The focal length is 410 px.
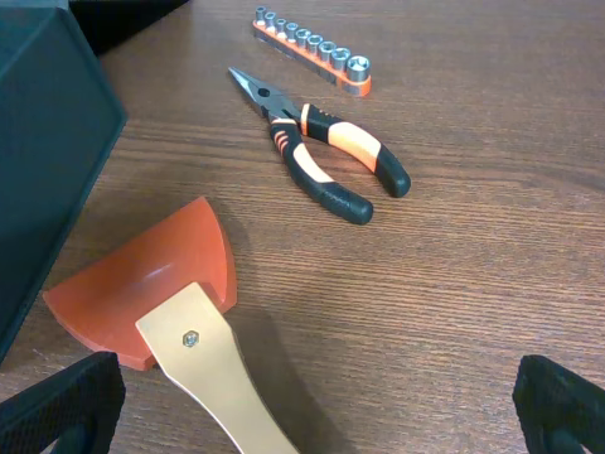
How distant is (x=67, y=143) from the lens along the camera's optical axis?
0.233 m

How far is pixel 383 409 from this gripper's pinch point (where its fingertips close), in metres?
0.101

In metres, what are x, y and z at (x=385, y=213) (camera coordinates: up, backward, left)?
(0.008, -0.237, -0.048)

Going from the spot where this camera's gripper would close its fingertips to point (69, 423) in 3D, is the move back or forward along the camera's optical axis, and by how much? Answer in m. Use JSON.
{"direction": "back", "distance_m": 0.017}

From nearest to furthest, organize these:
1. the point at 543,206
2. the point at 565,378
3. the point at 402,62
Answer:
the point at 565,378 < the point at 543,206 < the point at 402,62

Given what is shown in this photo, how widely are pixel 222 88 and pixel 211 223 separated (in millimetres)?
130

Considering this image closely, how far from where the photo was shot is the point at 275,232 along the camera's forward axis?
235 millimetres

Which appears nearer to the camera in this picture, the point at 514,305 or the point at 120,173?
the point at 514,305

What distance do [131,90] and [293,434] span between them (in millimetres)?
271

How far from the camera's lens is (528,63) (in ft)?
0.993

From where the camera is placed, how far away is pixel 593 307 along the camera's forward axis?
0.196 m

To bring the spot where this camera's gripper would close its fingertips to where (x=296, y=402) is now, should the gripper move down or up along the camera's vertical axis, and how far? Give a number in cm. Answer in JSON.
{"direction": "down", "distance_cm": 4.4}

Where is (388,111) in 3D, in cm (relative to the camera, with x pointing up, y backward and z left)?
(8.1, -28.3, -6.1)

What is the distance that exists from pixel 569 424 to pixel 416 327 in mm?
125

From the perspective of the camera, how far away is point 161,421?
0.183 meters

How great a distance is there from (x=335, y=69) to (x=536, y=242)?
0.177 m

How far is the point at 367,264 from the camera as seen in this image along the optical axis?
0.719ft

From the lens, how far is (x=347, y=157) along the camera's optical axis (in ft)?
0.860

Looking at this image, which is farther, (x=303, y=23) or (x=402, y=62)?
(x=303, y=23)

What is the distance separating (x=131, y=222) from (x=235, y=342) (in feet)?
0.353

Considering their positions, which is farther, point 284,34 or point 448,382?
point 284,34

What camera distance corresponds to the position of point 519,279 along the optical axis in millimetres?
208

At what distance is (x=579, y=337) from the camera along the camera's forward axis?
0.189 m

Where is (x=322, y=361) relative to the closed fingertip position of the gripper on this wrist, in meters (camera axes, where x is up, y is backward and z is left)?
(-0.029, -0.098, -0.006)

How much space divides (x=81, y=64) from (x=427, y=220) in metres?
0.215

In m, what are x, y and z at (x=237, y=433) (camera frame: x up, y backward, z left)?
(-0.082, -0.163, 0.025)

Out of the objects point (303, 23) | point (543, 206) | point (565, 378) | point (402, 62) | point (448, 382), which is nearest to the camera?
point (565, 378)
